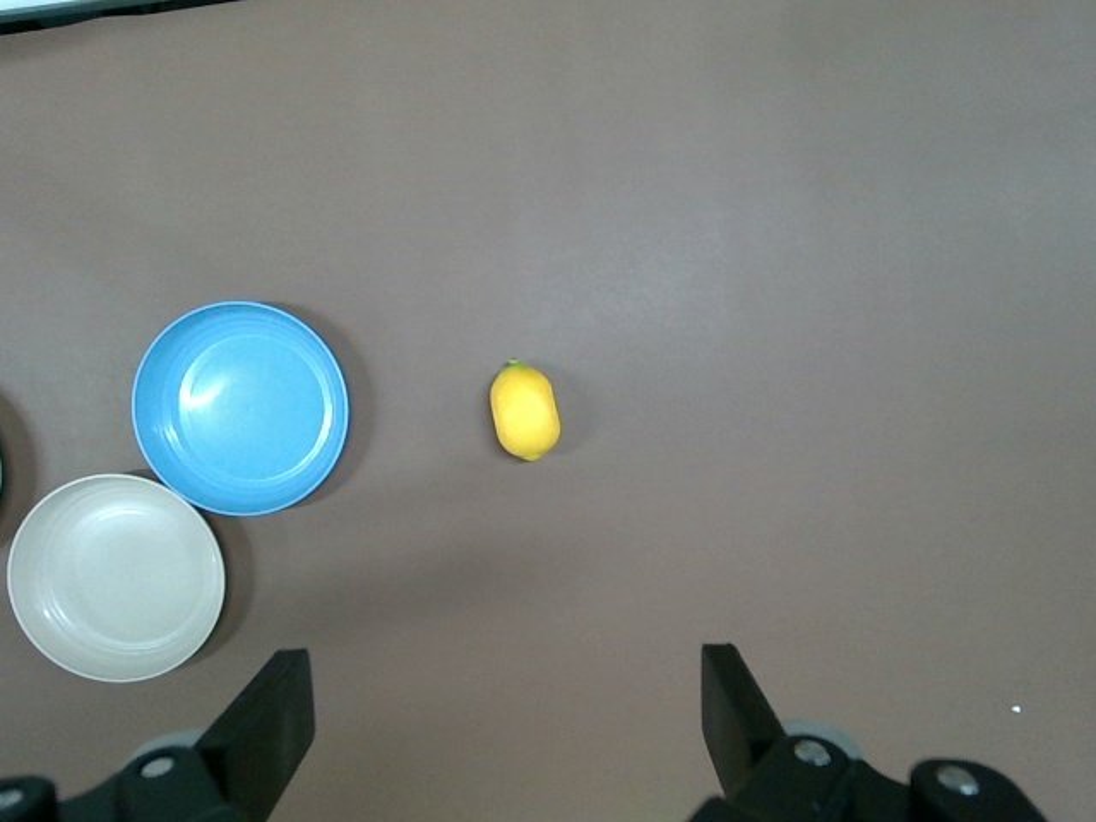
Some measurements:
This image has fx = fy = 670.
Q1. From the wrist camera view, can you tell which is longer in reality, the blue plate @ x=242, y=406 or the lemon?
A1. the blue plate

Q2. Which way does the blue plate @ x=242, y=406 need to move, left or right, to be horizontally centred in the photo?
A2. right

Q3. To place the blue plate @ x=242, y=406 at the lemon, which direction across the image would it travel, left or right?
A3. right

